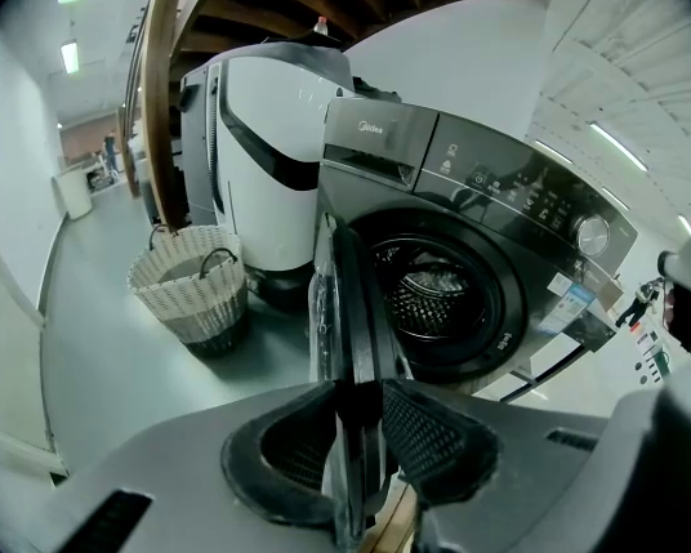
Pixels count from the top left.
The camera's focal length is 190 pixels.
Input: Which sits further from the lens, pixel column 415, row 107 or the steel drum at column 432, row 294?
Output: steel drum at column 432, row 294
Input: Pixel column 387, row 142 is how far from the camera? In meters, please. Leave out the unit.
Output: 0.275
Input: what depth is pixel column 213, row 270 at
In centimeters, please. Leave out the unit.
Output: 51.1
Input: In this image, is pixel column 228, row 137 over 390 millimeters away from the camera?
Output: yes
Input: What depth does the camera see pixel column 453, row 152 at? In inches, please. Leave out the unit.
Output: 9.2
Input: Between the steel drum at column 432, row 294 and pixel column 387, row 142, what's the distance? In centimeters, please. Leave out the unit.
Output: 64.3
